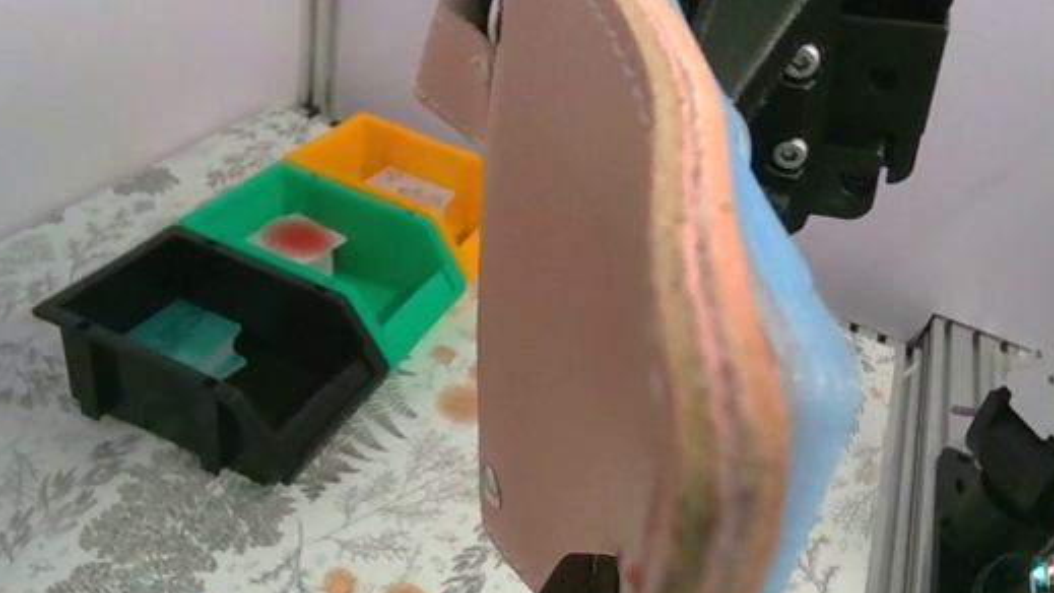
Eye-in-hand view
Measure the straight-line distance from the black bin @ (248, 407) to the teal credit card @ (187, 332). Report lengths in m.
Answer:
The distance is about 0.140 m.
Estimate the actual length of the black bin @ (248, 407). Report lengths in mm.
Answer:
Estimated 187 mm.
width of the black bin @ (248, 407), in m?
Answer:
My estimate is 0.131 m.
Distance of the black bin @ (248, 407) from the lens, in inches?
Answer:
About 20.3 in.
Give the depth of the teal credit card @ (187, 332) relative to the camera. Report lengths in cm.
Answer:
Somewhere near 61.7 cm.
